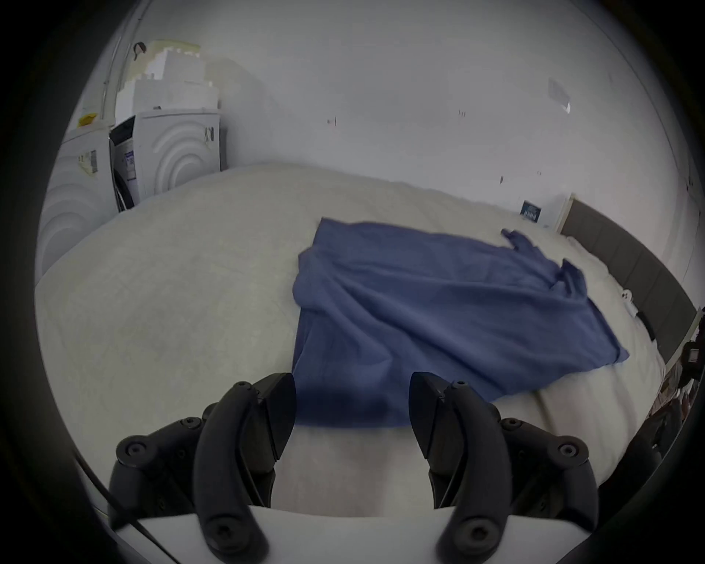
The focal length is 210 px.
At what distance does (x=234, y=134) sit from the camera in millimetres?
881

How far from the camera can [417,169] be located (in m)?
0.961

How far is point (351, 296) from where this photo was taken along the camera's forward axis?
20.0 centimetres

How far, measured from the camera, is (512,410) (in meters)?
0.124

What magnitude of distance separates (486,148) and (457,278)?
1099mm

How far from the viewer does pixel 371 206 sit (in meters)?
0.447

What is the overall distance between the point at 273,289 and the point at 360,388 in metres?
0.129

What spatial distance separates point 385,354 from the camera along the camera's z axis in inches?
6.13

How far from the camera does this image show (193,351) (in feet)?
0.431

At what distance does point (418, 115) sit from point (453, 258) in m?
0.953

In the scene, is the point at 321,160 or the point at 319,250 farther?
the point at 321,160

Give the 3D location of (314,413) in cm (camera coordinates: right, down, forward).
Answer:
(-2.5, 8.4, 11.6)

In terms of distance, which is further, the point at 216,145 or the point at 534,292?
the point at 216,145

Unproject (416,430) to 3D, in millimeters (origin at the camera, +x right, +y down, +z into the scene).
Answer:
(34, 80, 91)

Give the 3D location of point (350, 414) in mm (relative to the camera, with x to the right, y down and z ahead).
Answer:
(-1, 86, 119)

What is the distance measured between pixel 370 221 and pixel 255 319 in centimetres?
27.9

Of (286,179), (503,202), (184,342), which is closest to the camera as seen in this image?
(184,342)

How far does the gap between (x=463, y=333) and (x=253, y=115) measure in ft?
4.386

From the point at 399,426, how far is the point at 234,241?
0.296m

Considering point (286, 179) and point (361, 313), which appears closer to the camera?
point (361, 313)

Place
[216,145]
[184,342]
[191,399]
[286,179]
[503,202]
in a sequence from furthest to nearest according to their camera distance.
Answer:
[503,202], [216,145], [286,179], [184,342], [191,399]

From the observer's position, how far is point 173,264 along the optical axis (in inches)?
8.15

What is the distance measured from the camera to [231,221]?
0.315m
